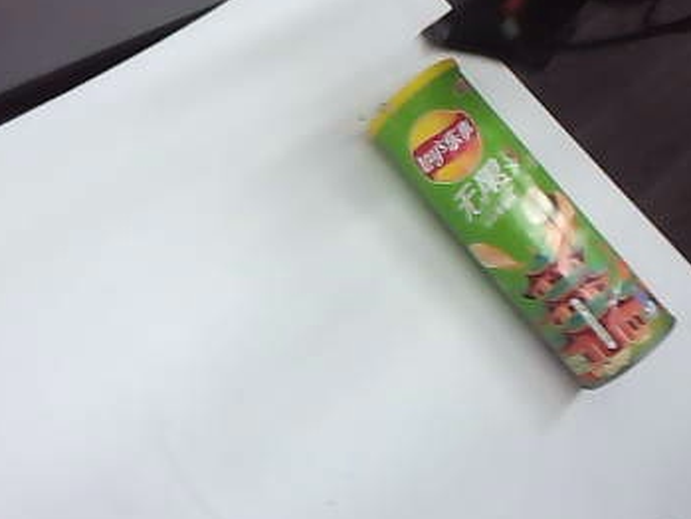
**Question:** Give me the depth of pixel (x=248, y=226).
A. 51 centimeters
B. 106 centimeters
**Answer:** A

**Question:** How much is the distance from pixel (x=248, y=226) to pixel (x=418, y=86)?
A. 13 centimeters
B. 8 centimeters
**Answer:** A

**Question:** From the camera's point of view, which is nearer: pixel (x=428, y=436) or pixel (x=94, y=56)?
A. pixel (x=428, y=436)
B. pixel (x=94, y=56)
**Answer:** A

